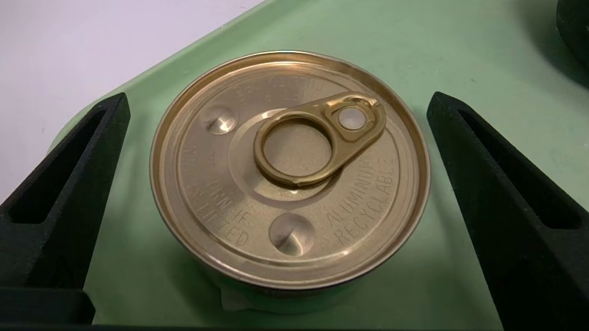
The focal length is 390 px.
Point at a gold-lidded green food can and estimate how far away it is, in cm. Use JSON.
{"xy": [290, 159], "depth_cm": 8.6}
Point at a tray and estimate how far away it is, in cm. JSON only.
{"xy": [428, 7], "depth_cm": 16.9}
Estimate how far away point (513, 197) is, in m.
0.08
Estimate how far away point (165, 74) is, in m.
0.15
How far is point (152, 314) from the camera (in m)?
0.10
